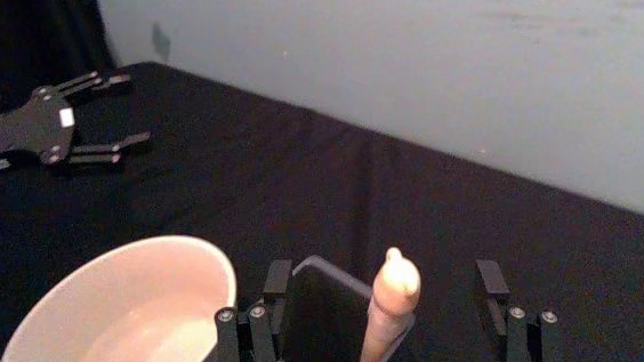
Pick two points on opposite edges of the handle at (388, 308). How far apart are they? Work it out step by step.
True span ≈ 1.7 cm
Endpoints: (368, 304), (413, 313)
Span in pixels = √((413 − 368)² + (313 − 304)²) = 46 px
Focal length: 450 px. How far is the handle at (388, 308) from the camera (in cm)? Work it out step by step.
Depth = focal length × true span ÷ span in pixels = 450 × 1.7 ÷ 46 = 16.6 cm
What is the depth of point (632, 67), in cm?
34.7
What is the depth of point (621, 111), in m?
0.37
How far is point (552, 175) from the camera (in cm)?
43.6
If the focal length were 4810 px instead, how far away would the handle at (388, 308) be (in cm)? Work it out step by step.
Depth = focal length × true span ÷ span in pixels = 4810 × 1.7 ÷ 46 = 177.8 cm
